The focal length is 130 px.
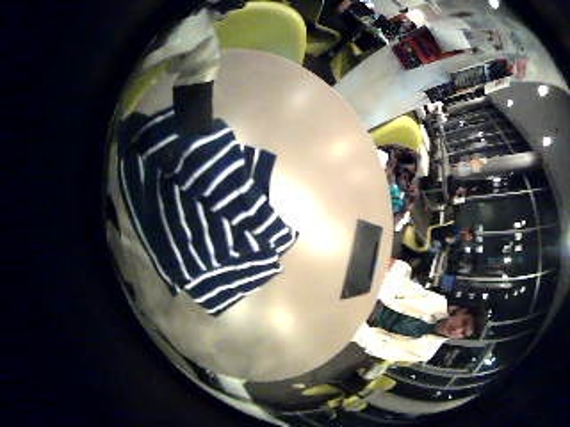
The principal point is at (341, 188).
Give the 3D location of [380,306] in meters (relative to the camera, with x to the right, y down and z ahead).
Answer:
(0.222, 0.693, 0.596)

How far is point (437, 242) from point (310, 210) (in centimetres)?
224.1

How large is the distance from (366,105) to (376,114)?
12.3 cm

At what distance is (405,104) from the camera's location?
2.950 ft

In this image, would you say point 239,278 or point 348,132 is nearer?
point 239,278

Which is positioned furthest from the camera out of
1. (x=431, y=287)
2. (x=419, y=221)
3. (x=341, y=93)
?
(x=419, y=221)

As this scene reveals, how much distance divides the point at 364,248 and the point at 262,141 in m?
0.369

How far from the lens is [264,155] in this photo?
21.0cm

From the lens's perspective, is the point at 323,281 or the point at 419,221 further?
the point at 419,221

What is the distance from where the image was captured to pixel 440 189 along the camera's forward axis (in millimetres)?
2354

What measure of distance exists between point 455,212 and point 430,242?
2.522 m

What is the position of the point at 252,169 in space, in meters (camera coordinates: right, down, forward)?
(-0.150, -0.030, 0.196)

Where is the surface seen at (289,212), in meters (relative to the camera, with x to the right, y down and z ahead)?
(-0.099, 0.046, 0.241)

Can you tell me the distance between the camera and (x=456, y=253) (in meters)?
2.907

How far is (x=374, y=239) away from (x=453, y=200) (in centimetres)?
360.4

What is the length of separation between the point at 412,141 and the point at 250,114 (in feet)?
2.515

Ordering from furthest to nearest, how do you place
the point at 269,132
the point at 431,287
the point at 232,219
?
the point at 431,287
the point at 269,132
the point at 232,219

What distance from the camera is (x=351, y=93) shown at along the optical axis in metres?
1.029

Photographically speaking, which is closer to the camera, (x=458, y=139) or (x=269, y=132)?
(x=269, y=132)

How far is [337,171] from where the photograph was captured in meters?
0.331

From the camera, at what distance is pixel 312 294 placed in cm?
24.5

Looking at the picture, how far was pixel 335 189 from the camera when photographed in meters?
0.322

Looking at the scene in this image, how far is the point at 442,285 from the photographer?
4.339 ft
